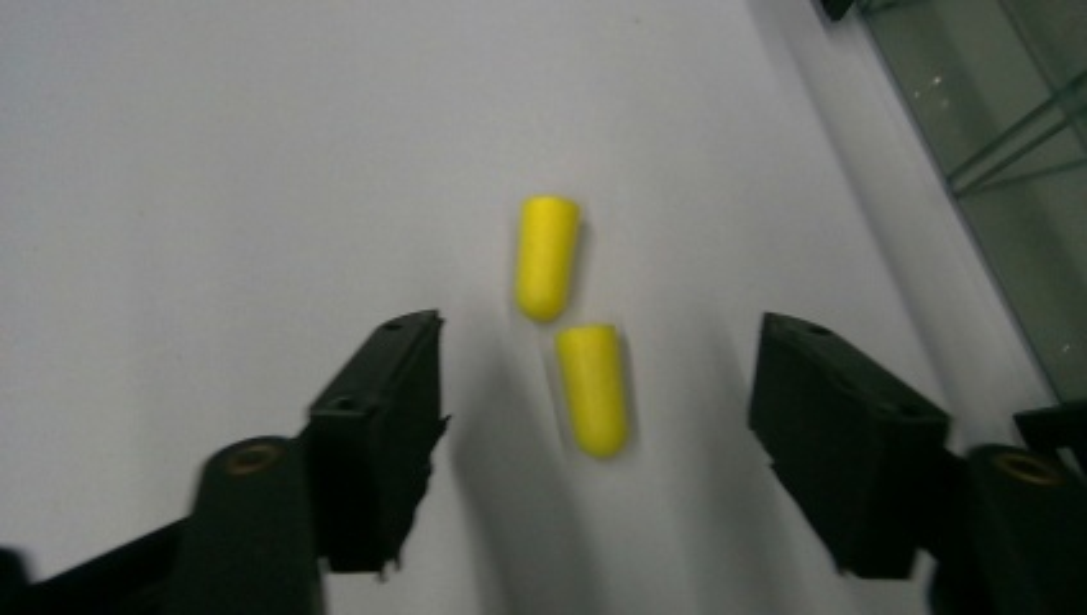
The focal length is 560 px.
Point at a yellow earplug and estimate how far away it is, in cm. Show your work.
Position in the image: (549, 213)
Endpoints: (541, 321), (552, 196)
Apparent size = √((552 - 541)² + (321 - 196)²) = 125 px
Actual size ≈ 2.5 cm
Distance = focal length · actual size / apparent size = 560 · 2.5 / 125 = 11.2 cm
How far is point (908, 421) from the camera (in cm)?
6.2
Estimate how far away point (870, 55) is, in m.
0.13
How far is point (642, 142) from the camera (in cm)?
12.6
